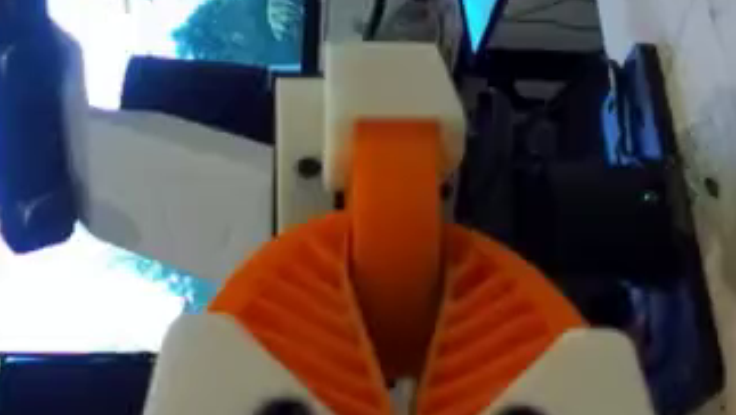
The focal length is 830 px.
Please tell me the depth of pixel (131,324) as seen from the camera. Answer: Around 269 cm.
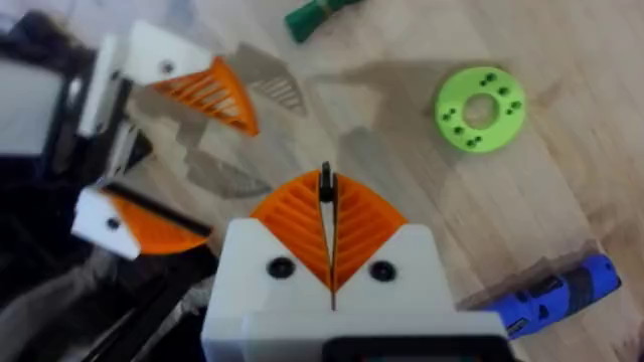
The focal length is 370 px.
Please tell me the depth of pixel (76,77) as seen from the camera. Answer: Around 23 cm.
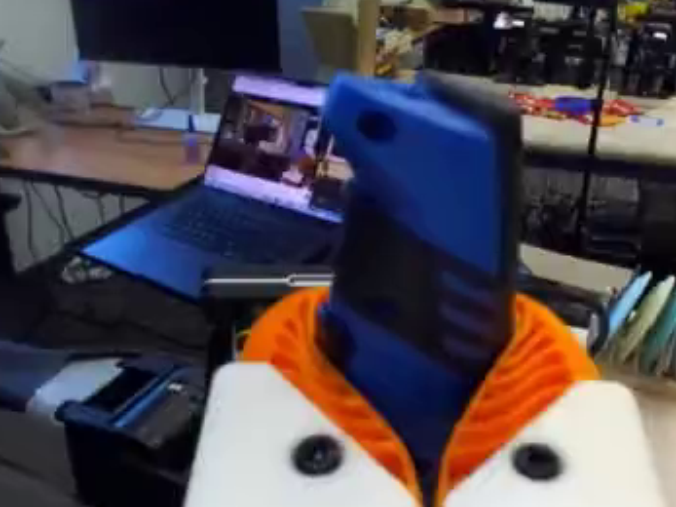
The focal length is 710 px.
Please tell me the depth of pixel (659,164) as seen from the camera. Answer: Around 203 cm.
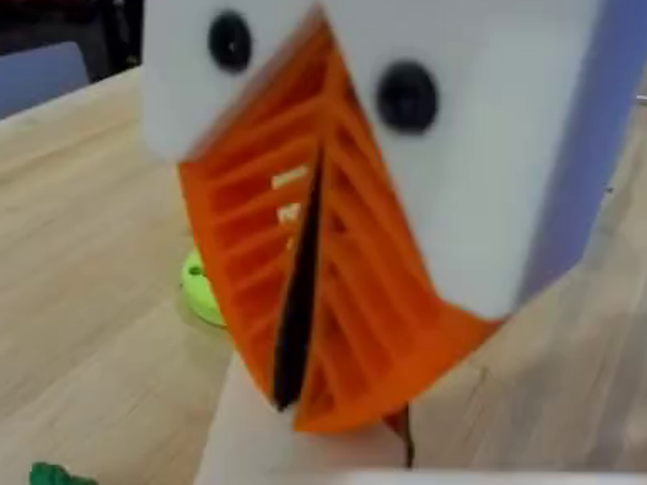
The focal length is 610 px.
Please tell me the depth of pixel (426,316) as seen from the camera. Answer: Around 12 cm.
